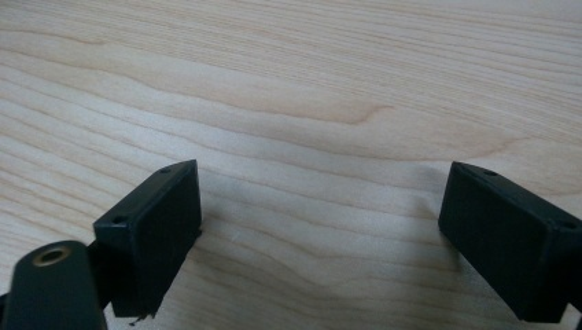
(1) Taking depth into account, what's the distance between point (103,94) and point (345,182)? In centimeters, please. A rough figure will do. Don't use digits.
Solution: eleven centimetres
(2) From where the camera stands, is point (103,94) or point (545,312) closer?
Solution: point (545,312)
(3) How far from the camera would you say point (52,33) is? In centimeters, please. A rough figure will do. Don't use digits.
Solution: fifteen centimetres
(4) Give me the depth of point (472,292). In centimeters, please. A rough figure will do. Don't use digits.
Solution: nine centimetres
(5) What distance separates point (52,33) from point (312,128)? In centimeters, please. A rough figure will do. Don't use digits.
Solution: fourteen centimetres
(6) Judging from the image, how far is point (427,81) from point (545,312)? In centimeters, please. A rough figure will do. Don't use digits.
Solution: ten centimetres
